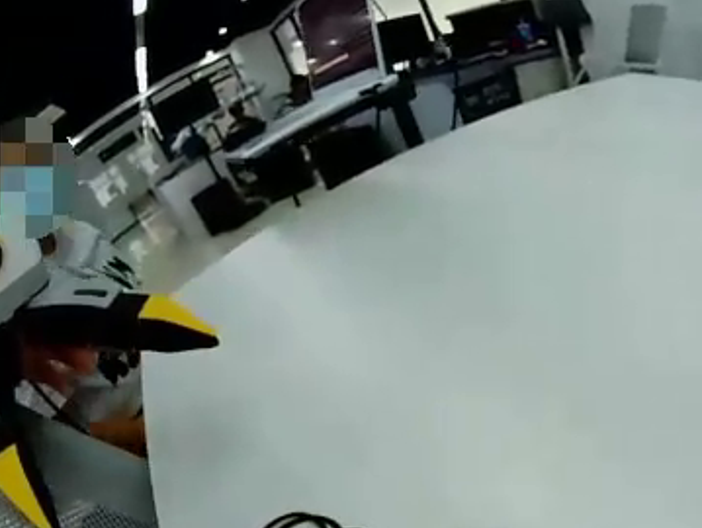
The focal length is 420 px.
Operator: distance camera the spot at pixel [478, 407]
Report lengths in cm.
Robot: 17.5
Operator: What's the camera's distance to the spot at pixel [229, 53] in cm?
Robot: 451.0
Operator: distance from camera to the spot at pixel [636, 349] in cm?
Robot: 16.3
